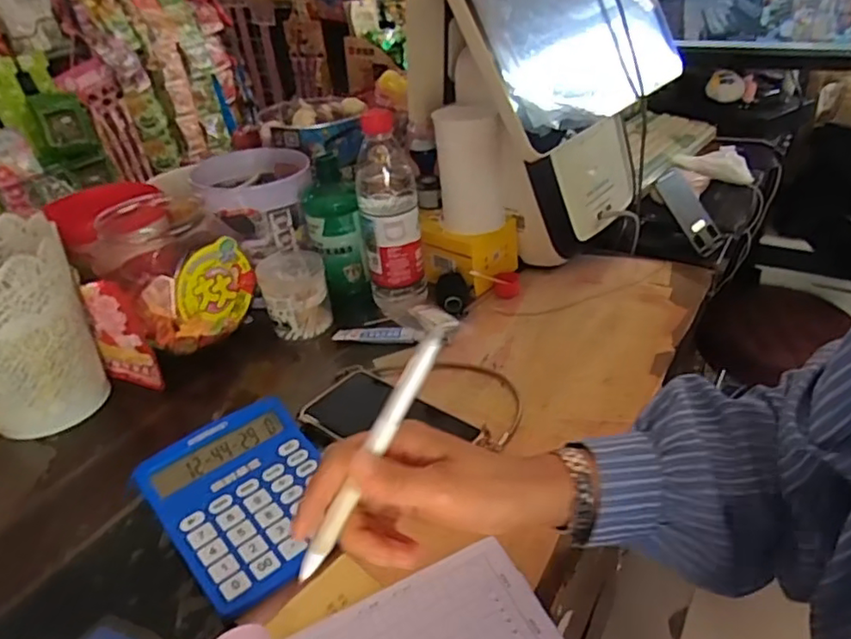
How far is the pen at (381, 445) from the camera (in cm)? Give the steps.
Edge pixels: (443, 323), (300, 582)
Real size across the view ~ 15.4 cm
Size in the image = sqrt((443 - 300)**2 + (582 - 323)**2) = 296 px
Focal length ~ 620 px
Depth = focal length * real size / size in the image = 620 * 15.4 / 296 = 32.3 cm
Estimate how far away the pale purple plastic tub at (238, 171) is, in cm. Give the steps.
Edge pixels: (190, 178), (311, 177)
Real size across the view ~ 14.5 cm
Size in the image = sqrt((311 - 190)**2 + (178 - 177)**2) = 121 px
Depth = focal length * real size / size in the image = 620 * 14.5 / 121 = 74.3 cm
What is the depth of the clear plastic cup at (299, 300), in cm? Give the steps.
Edge pixels: (285, 250), (303, 340)
Real size across the view ~ 10.3 cm
Size in the image = sqrt((303 - 285)**2 + (340 - 250)**2) = 92 px
Depth = focal length * real size / size in the image = 620 * 10.3 / 92 = 69.4 cm
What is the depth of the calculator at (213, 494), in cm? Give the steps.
Edge pixels: (197, 429), (293, 581)
Real size across the view ~ 13.6 cm
Size in the image = sqrt((293 - 197)**2 + (581 - 429)**2) = 180 px
Depth = focal length * real size / size in the image = 620 * 13.6 / 180 = 46.8 cm
